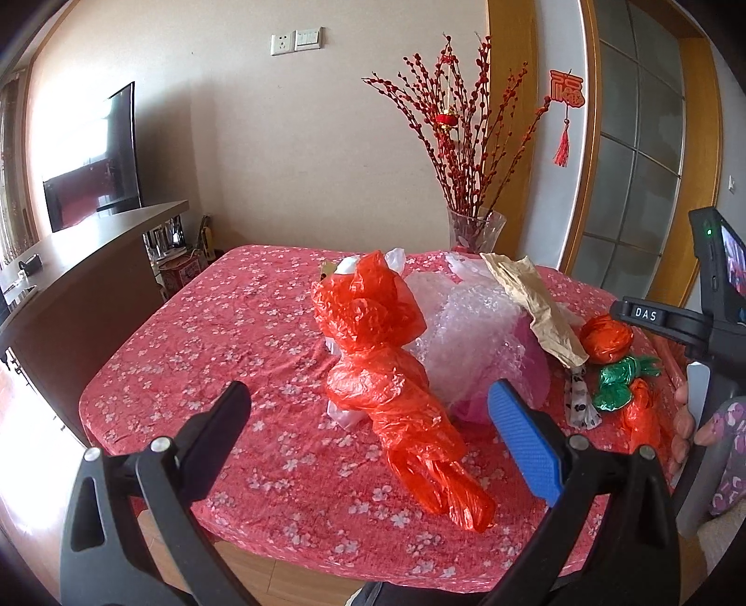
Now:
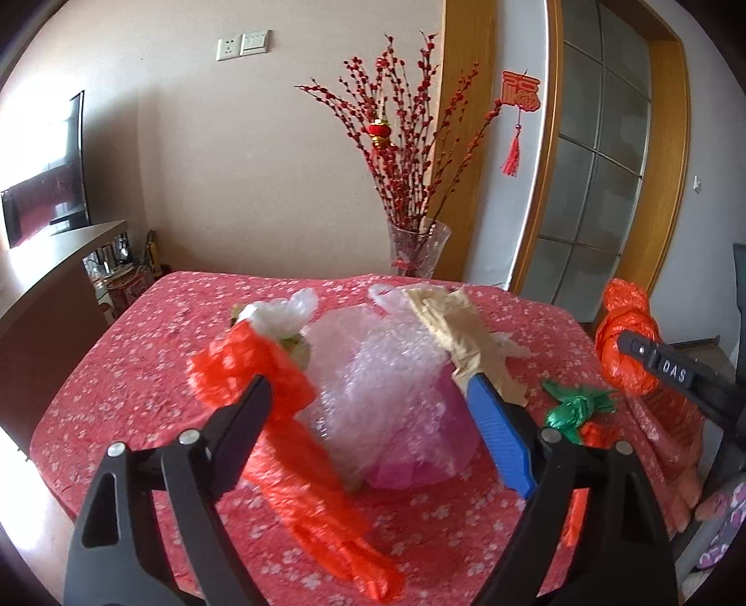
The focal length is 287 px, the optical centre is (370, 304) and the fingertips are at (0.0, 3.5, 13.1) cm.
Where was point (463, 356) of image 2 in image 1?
[537, 310]
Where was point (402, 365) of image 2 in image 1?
[485, 314]
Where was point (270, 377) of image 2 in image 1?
[391, 306]
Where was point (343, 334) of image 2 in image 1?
[430, 290]
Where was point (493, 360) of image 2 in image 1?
[559, 318]
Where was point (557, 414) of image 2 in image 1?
[610, 370]
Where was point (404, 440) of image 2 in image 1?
[492, 375]
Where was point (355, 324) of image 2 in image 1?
[438, 283]
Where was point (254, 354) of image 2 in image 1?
[382, 281]
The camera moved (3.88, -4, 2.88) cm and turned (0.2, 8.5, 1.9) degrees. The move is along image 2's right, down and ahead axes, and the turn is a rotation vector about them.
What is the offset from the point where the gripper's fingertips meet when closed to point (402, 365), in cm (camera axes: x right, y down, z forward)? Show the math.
In image 1: (485, 314)
Lens distortion: small
With the camera's turn undone = (485, 314) rotated by (-0.2, -8.5, -1.9) degrees = (438, 312)
Shift in y = 312 - 365 = -53 px
Pixels from centre = 312 - 304 = 8 px
Depth = (focal length * move down - pixels from centre * move ahead) / shift = (287 * (-4) - 8 * 2.88) / (-53) = (-1148 - 23.04) / (-53) = -1171.04 / (-53) = 22.1 cm
Right of the camera = (x - centre x) * depth / focal length = (402 - 370) * 22.1 / 287 = 2.5 cm
Down from the camera = (y - centre y) * depth / focal length = (365 - 304) * 22.1 / 287 = 4.7 cm
Offset = (right, down, depth) - fingertips = (2.5, 4.7, 22.1) - (0.0, 3.5, 13.1) = (2.5, 1.2, 9.0) cm
Between the fingers? no
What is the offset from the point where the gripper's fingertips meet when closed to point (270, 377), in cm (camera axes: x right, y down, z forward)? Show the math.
In image 1: (391, 306)
Lens distortion: too large to triangulate
Estimated depth: about 14.8 cm
Right of the camera: about -5.5 cm
Down from the camera: about 4.0 cm
Offset = (right, down, depth) - fingertips = (-5.5, 4.0, 14.8) - (0.0, 3.5, 13.1) = (-5.5, 0.5, 1.7) cm
Between the fingers? no
